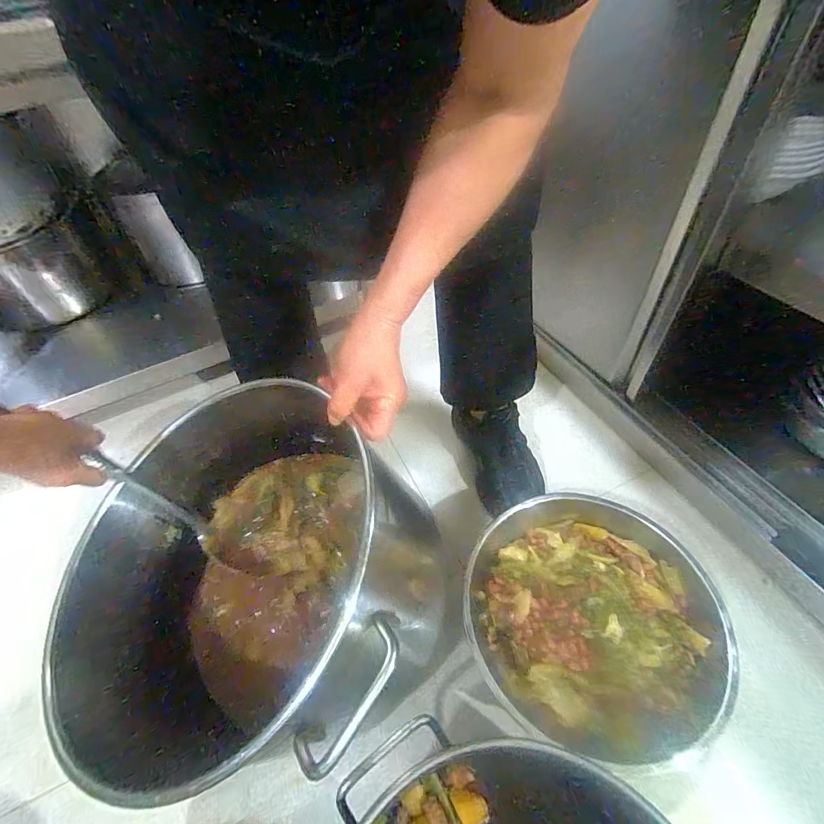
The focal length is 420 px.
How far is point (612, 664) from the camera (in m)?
0.480
